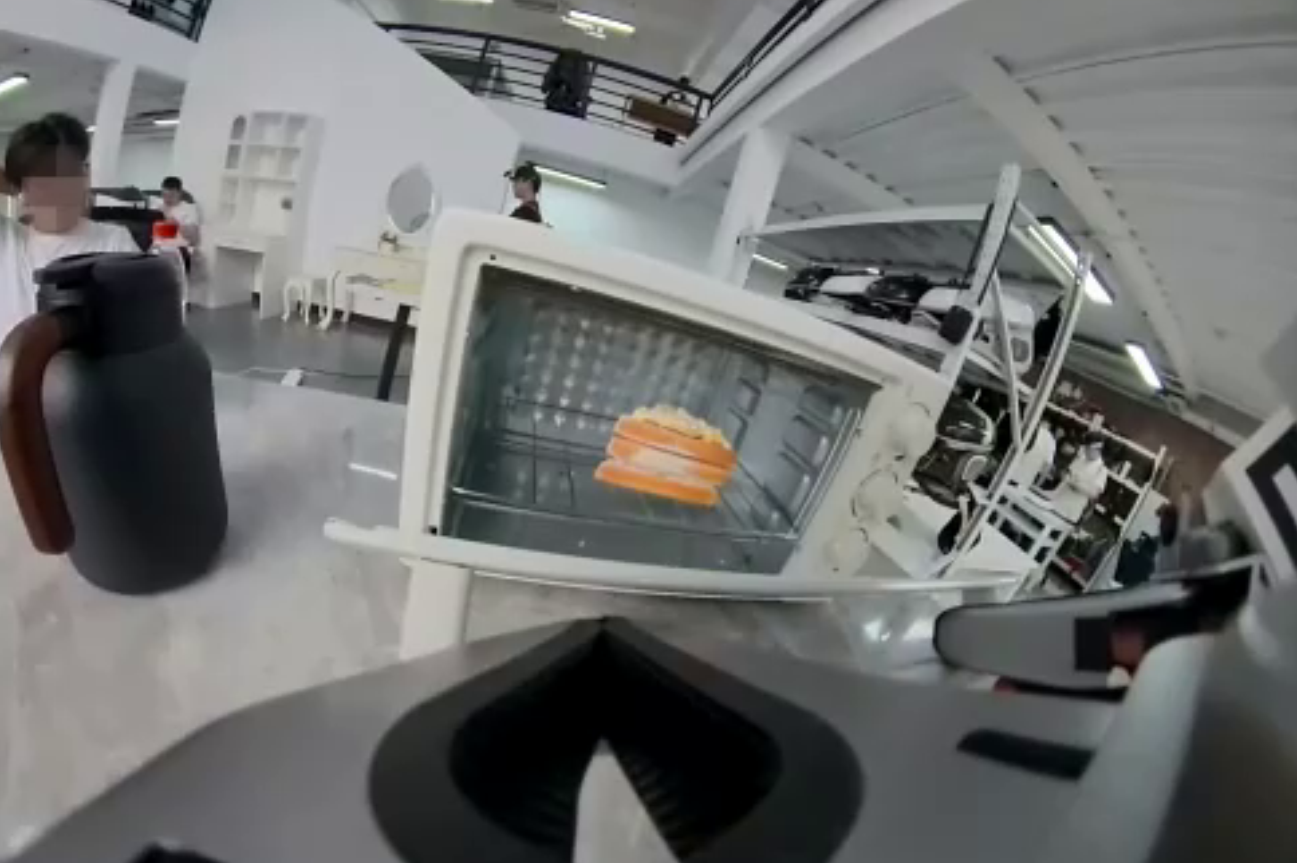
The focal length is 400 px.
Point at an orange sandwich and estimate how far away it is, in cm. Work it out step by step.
Position in the image: (665, 454)
Opposite edges: (658, 497), (679, 411)
Apparent size = √((679 − 658)² + (497 − 411)²) = 89 px
Physical size ≈ 7.6 cm
Distance = focal length × physical size / apparent size = 400 × 7.6 / 89 = 34.2 cm
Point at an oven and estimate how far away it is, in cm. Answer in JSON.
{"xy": [885, 465], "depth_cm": 30.0}
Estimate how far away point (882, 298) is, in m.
1.26
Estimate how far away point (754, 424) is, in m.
0.45
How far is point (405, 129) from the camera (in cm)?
286.5
